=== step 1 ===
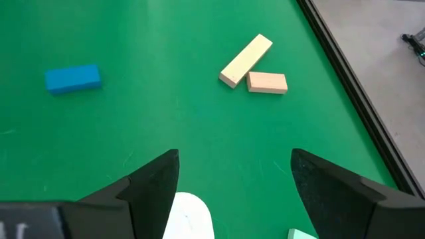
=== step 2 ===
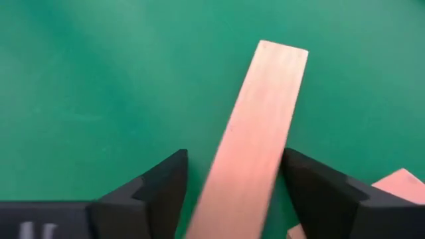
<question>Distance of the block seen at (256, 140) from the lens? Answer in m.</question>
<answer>0.087m.</answer>
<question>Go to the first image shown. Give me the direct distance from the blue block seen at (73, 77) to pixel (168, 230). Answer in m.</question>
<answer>0.225m.</answer>
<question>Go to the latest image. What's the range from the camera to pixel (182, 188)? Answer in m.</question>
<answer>0.091m.</answer>
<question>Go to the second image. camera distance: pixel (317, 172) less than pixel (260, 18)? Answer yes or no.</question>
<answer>Yes.</answer>
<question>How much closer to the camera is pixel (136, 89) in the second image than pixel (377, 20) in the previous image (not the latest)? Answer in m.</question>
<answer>1.887m.</answer>
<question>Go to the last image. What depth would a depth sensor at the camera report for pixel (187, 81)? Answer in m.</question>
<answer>0.118m.</answer>
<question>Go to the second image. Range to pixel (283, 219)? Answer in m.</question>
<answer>0.088m.</answer>
